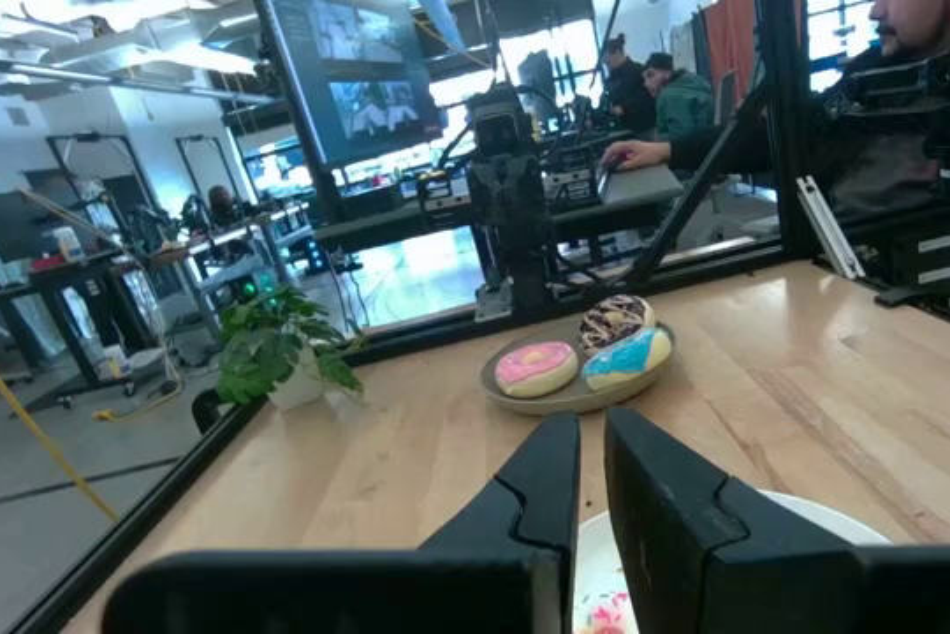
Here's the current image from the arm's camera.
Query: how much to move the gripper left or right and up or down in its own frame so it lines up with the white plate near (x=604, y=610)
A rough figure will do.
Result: Right by 1 inch, down by 7 inches
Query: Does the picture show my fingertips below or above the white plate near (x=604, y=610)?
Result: Above
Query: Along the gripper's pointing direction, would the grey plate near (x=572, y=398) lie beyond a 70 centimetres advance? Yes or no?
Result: No
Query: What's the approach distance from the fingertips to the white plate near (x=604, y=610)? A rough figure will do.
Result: ~5 inches
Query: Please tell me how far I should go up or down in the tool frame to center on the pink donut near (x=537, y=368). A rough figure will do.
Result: Down by 6 inches
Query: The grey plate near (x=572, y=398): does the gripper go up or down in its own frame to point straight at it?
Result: Down
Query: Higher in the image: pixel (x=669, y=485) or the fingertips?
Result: The fingertips
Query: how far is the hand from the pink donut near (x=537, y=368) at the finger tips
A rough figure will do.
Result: ~16 inches
